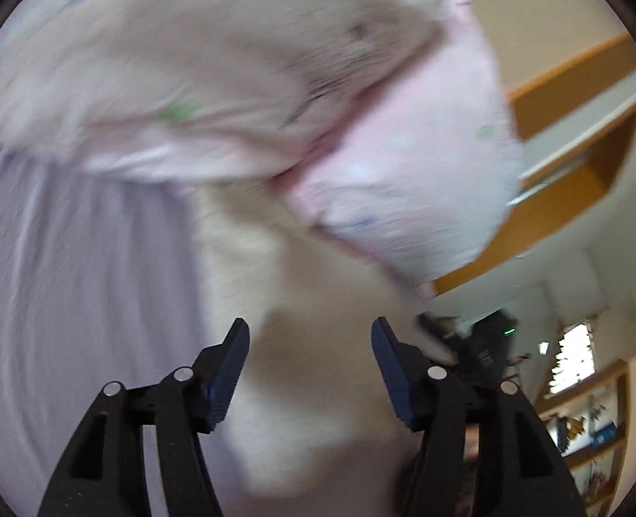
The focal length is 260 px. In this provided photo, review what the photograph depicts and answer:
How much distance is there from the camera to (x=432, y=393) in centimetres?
6.9

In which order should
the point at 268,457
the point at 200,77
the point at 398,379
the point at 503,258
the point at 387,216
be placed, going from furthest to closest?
the point at 503,258, the point at 387,216, the point at 268,457, the point at 200,77, the point at 398,379

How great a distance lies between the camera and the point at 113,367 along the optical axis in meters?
0.106

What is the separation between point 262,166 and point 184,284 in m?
0.114

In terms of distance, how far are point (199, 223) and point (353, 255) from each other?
0.218 meters

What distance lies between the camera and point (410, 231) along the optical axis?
34.6 cm

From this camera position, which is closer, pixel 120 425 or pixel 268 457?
pixel 120 425

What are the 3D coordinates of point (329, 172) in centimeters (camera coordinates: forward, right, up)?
(28.1, 1.3, 9.6)

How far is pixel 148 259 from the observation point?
156mm

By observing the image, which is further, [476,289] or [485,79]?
[476,289]

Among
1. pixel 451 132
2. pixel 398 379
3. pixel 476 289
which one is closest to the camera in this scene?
pixel 398 379

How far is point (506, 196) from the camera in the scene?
0.355 meters

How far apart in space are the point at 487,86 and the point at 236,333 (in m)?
0.354

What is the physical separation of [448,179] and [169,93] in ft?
0.989

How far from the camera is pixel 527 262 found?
1523 mm

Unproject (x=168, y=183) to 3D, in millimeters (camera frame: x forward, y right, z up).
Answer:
(170, -115, 59)

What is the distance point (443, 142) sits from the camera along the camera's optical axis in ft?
0.810

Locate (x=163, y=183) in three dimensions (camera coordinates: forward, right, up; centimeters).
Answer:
(16.9, -11.9, 5.9)

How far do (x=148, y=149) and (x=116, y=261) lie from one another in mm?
80

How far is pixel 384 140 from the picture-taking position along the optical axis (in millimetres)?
247

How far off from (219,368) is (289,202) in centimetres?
23.7

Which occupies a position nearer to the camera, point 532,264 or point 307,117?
point 307,117

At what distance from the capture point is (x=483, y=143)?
10.10 inches
